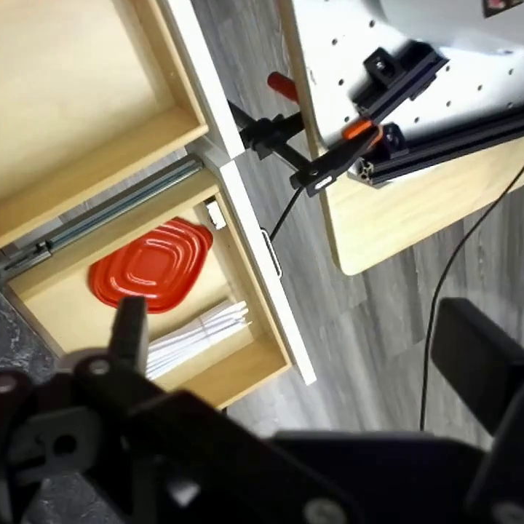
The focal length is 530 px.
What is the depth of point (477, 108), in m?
0.592
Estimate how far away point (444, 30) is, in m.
0.435
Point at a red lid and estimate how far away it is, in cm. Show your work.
Position in the image: (152, 270)
Opposite edges: (104, 302), (212, 240)
Apparent size = √((212 - 104)² + (302 - 240)²) = 125 px
Physical size ≈ 17.9 cm
Distance = focal length · physical size / apparent size = 530 · 17.9 / 125 = 75.9 cm
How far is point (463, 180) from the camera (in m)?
0.657
